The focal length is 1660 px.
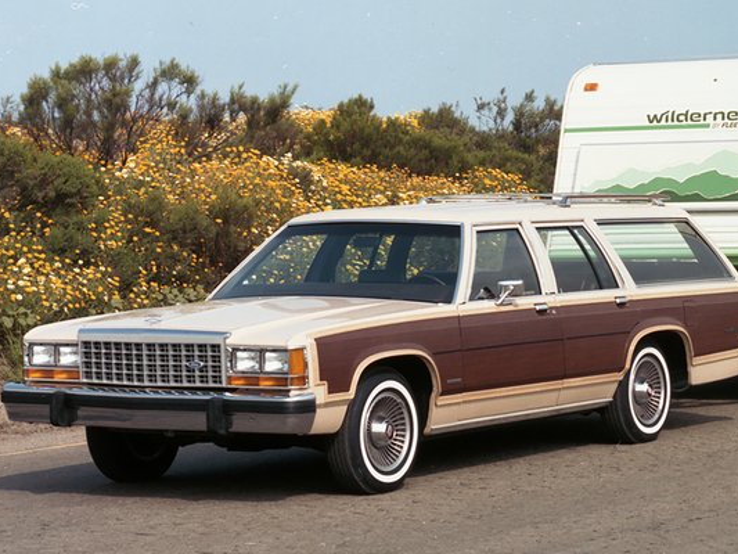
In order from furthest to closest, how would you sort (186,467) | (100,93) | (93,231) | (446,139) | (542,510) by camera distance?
(446,139) > (100,93) > (93,231) > (186,467) > (542,510)

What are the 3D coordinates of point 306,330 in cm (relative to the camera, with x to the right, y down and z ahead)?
(-32, 27, 840)

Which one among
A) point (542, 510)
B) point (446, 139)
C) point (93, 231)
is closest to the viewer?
point (542, 510)

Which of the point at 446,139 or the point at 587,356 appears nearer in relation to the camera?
the point at 587,356

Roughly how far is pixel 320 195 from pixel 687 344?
29.7 ft

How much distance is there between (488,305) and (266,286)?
137cm

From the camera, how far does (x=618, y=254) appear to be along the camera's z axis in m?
10.8

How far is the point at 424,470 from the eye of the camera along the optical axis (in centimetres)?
980

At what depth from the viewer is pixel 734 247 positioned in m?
13.4

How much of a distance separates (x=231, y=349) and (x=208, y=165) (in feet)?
35.1

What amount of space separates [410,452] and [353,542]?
1.47m

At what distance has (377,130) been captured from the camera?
88.2ft

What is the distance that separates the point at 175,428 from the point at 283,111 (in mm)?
16912

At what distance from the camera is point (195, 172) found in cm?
1879

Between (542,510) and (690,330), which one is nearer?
(542,510)

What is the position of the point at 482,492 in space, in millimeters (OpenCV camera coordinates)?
(615, 1166, 8971)

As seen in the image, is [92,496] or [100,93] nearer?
[92,496]

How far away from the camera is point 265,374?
8311mm

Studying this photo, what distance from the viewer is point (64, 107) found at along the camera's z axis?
22.0 meters

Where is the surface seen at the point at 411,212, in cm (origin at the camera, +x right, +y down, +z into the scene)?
(26, -39, 1015)

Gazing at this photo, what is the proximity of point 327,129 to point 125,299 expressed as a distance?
36.2 feet

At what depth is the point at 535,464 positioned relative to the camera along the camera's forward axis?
10.00 metres

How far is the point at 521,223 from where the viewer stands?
33.4 ft
